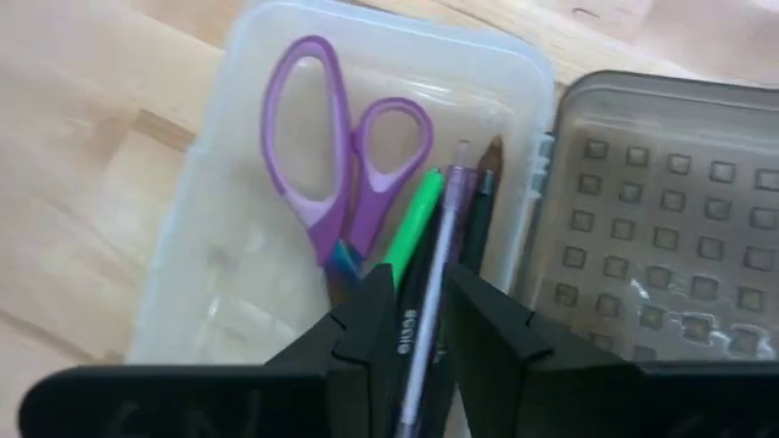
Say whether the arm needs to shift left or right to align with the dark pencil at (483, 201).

right

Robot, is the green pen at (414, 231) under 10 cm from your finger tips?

yes

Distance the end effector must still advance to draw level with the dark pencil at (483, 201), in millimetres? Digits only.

72

